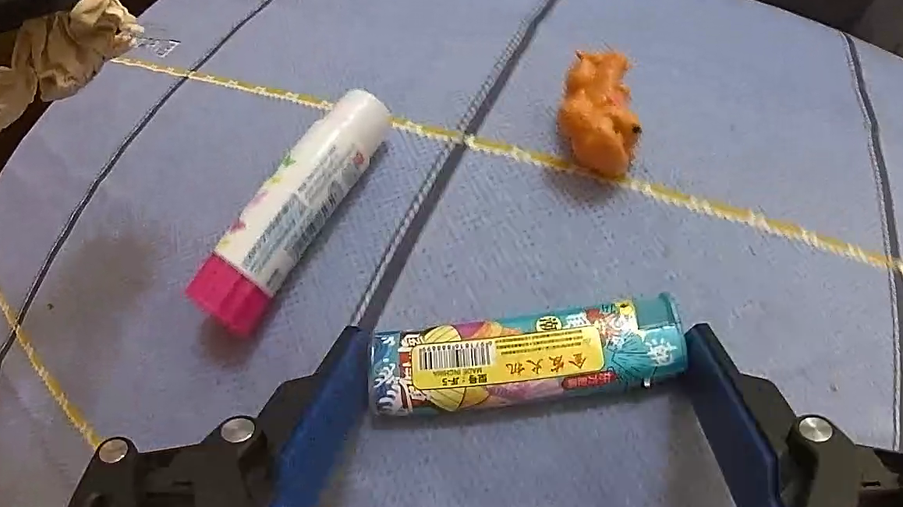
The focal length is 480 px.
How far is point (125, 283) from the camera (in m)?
0.128
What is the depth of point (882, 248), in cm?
13.5
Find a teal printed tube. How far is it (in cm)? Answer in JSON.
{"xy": [528, 364], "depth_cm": 10.7}
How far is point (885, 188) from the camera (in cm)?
15.1
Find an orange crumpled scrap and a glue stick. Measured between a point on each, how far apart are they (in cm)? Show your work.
Orange crumpled scrap: at (600, 114), depth: about 14.0 cm
Glue stick: at (294, 208), depth: about 12.4 cm
Gap in the image plane: about 9.2 cm
Depth gap = 14.0 - 12.4 = 1.6 cm
Straight-line distance = sqrt(gap in the image plane^2 + depth gap^2) = sqrt(9.2^2 + 1.6^2) = 9.3 cm
